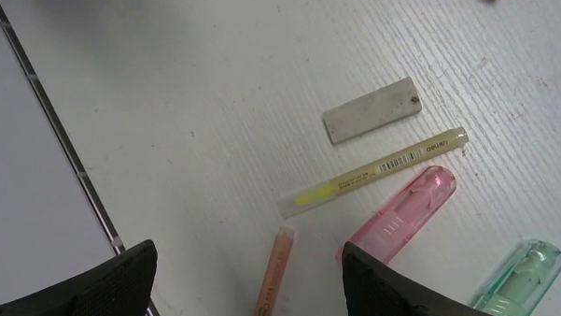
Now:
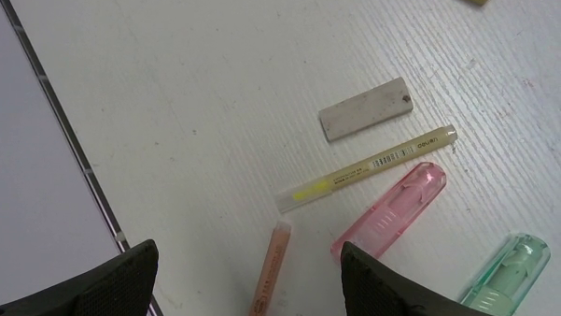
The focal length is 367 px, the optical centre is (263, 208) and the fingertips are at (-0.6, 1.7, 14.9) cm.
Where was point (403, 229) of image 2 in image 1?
[411, 235]
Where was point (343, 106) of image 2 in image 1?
[348, 107]
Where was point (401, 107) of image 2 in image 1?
[409, 108]
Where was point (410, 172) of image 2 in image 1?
[418, 176]
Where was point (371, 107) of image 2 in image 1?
[378, 108]
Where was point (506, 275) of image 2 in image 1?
[518, 283]
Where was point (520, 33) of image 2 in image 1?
[534, 30]
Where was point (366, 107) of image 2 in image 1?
[372, 108]
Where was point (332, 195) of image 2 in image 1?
[337, 200]
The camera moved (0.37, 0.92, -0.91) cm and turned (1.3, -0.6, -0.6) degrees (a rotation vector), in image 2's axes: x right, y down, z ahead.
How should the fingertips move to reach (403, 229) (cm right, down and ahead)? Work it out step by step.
Same point in image 1: (411, 235)
Lens distortion: small
Without the rotation = (411, 235) rotated by (-1.3, 0.6, 0.6) degrees = (415, 245)
Disparity in y = 245 − 229 = 16 px
Pixels from centre = 245 − 208 = 37 px
Depth = (focal length × move down − pixels from centre × move ahead) / disparity = (367 × 0.92 − 37 × (-0.91)) / 16 = (337.64 − (-33.67)) / 16 = 371.31 / 16 = 23.2 cm
Right of the camera = (x − centre x) × depth / focal length = (403 − 263) × 23.2 / 367 = 8.9 cm
Down from the camera = (y − centre y) × depth / focal length = (229 − 208) × 23.2 / 367 = 1.3 cm
From the fingertips = (right, down, depth) − fingertips = (8.9, 1.3, 23.2) − (-0.6, 1.7, 14.9) = (9.5, -0.4, 8.3) cm
Would closing now pinch that exact spot? no
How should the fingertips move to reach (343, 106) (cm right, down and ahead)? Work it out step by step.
Same point in image 1: (348, 107)
Lens distortion: small
Without the rotation = (348, 107) rotated by (-1.3, 0.6, 0.6) degrees = (353, 117)
Disparity in y = 117 − 106 = 11 px
Pixels from centre = 117 − 208 = -91 px
Depth = (focal length × move down − pixels from centre × move ahead) / disparity = (367 × 0.92 − (-91) × (-0.91)) / 11 = (337.64 − 82.81) / 11 = 254.83 / 11 = 23.2 cm
Right of the camera = (x − centre x) × depth / focal length = (343 − 263) × 23.2 / 367 = 5.1 cm
Down from the camera = (y − centre y) × depth / focal length = (106 − 208) × 23.2 / 367 = -6.4 cm
From the fingertips = (right, down, depth) − fingertips = (5.1, -6.4, 23.2) − (-0.6, 1.7, 14.9) = (5.7, -8.1, 8.3) cm
Would closing now pinch that exact spot? no
